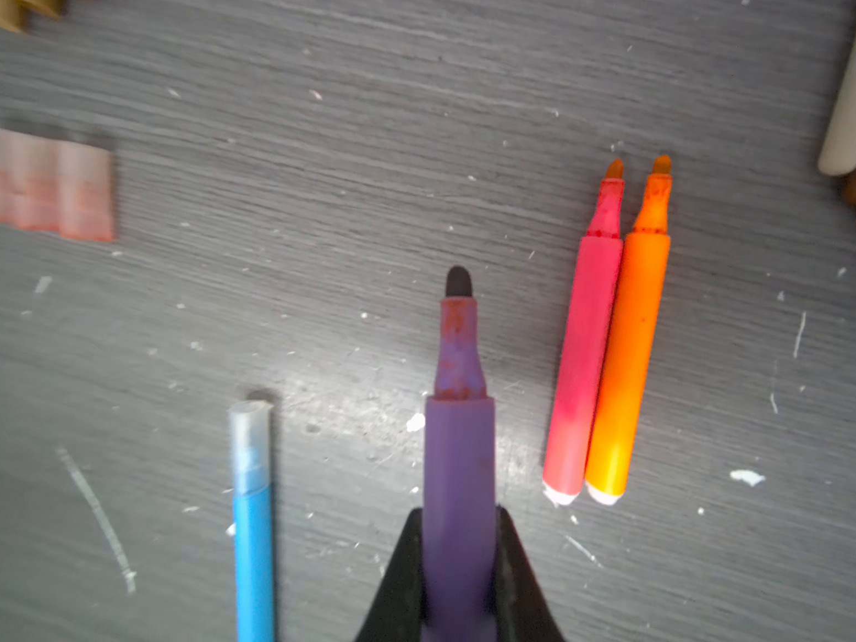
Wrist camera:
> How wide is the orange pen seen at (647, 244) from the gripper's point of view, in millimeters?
15 mm
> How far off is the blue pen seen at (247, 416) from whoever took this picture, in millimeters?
160 mm
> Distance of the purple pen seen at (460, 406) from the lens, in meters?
0.07 m
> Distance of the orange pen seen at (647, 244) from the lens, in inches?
5 in
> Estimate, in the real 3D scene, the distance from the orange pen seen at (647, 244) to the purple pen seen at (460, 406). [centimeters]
9 cm
